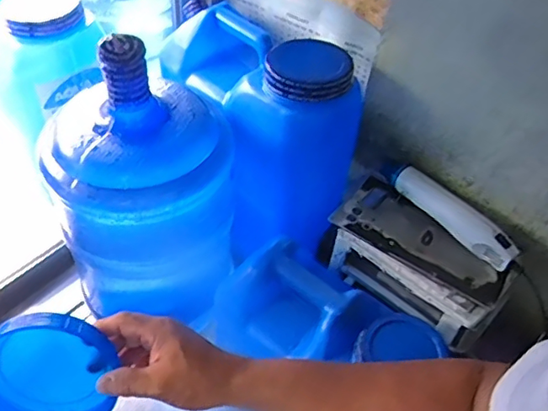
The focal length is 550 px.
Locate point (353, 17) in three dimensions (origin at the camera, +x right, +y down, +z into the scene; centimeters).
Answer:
(11.7, -27.9, 83.0)

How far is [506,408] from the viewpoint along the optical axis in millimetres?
383

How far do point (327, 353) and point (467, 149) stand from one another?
35.1cm

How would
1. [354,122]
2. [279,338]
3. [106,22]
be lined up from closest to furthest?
[279,338], [354,122], [106,22]

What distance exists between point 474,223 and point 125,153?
0.481m

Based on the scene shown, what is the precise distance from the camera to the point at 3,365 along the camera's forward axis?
19.50 inches

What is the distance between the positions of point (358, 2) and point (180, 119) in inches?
12.43

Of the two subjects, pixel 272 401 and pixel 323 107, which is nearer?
pixel 272 401

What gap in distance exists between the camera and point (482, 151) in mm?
792

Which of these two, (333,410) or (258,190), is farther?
(258,190)

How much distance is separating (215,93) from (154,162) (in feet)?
0.723

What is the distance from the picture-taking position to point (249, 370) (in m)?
0.477

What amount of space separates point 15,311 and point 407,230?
27.05 inches

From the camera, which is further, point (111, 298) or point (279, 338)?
point (111, 298)

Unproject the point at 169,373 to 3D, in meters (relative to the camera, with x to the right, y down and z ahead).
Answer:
(-0.086, 0.139, 0.455)

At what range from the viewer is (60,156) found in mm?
692

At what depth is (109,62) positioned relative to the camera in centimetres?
65.7

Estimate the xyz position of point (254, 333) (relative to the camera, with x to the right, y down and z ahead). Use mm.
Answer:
(-27, 178, 772)

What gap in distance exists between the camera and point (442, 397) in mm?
449

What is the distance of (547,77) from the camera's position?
70.7 cm

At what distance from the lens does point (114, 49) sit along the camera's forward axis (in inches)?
25.70

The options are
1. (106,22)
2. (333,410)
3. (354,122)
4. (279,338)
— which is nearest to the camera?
(333,410)

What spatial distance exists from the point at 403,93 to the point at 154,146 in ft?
1.160
